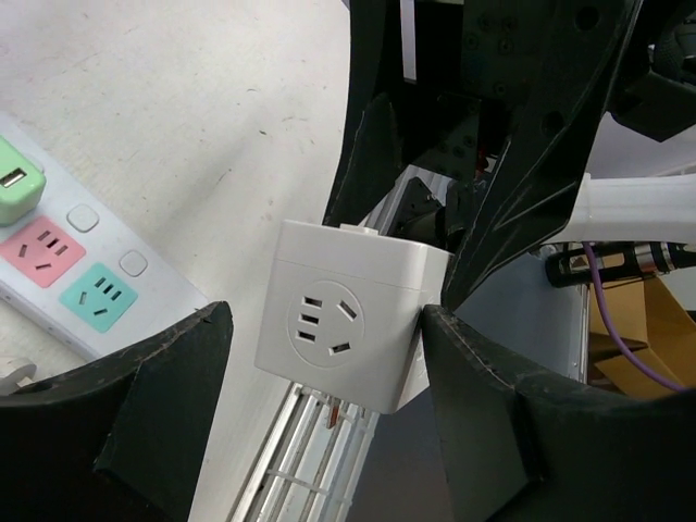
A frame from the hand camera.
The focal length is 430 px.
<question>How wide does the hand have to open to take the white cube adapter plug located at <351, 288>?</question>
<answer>Approx. 57 mm.</answer>
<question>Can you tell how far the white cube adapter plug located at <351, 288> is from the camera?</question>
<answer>Approx. 147 mm.</answer>
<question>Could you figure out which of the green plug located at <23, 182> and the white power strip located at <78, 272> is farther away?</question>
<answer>The white power strip.</answer>
